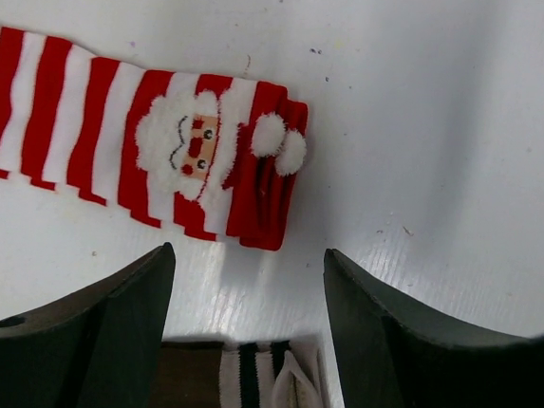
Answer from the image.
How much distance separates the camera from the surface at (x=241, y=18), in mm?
204
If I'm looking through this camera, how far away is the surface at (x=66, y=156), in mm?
203
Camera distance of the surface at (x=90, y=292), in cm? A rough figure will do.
9
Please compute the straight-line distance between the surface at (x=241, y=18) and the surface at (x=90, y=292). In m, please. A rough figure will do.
0.17
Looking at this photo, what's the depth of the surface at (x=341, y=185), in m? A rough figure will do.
0.20
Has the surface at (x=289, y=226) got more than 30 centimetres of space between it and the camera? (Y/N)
N.
